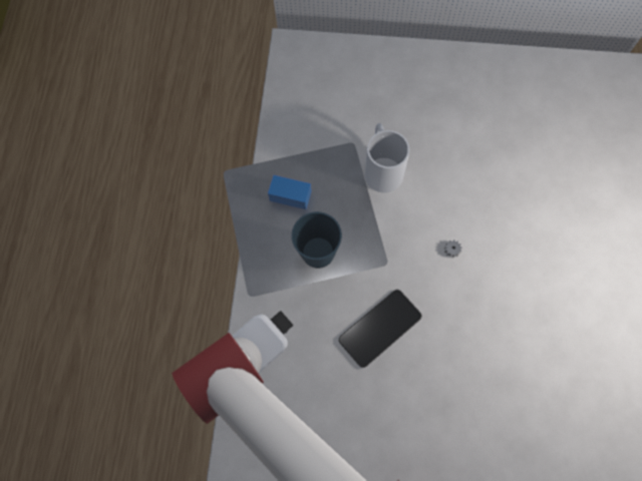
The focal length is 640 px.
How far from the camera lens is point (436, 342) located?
113.8cm

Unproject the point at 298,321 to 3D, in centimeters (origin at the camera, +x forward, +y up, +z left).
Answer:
(115.6, -14.7, 4.1)

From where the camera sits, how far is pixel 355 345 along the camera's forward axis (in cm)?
113.2

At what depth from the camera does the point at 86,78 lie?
208.9 centimetres

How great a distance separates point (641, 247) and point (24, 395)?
5.236 feet

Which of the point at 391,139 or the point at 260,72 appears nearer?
the point at 391,139

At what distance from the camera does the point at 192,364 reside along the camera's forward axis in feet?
2.004

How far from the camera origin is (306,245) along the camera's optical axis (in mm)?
1197

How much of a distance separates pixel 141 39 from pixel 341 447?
62.93 inches

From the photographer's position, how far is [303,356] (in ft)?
3.727

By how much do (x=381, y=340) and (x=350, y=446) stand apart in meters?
0.190

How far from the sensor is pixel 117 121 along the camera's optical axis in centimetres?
203.6

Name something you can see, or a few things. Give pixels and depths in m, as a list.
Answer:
- phone (379,328): 1.140 m
- cup (316,238): 1.200 m
- mug (386,154): 1.235 m
- block (289,191): 1.194 m

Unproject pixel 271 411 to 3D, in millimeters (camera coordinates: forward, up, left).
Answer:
(539, -145, 42)

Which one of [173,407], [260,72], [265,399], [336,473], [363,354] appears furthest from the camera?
[260,72]

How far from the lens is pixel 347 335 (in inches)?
44.79

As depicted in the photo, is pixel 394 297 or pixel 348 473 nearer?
pixel 348 473

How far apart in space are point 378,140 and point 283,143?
20.6cm
